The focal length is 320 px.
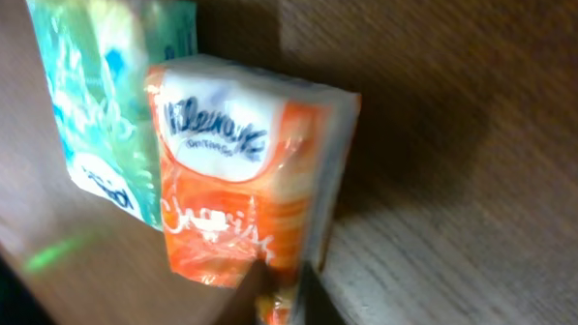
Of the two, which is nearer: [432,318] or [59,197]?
[432,318]

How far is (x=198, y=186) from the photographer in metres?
0.085

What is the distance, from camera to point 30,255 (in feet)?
0.850

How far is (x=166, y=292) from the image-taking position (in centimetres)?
17.6

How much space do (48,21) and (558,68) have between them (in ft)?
0.458

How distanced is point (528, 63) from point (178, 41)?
0.091m

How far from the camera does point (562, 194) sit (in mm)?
78

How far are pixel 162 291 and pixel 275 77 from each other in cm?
15.1

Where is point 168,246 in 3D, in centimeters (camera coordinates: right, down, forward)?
(-3.8, 2.7, 9.9)

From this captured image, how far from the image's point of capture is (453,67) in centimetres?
7.8

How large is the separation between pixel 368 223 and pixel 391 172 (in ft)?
0.066

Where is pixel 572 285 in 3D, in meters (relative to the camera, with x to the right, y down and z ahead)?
(0.074, 0.032, 0.083)

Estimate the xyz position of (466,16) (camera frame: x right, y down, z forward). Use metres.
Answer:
(0.041, -0.034, 0.073)

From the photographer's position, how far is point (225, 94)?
0.242ft

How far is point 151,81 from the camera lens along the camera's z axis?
0.081m

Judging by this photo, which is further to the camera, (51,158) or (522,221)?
(51,158)

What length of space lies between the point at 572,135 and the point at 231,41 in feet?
0.311

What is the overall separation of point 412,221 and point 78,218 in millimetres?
198

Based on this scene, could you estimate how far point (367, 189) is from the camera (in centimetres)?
10.0

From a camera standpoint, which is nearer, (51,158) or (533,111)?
(533,111)

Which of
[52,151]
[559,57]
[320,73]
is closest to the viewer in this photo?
[559,57]

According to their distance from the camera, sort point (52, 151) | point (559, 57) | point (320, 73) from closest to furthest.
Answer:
point (559, 57) < point (320, 73) < point (52, 151)

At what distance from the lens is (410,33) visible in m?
0.080
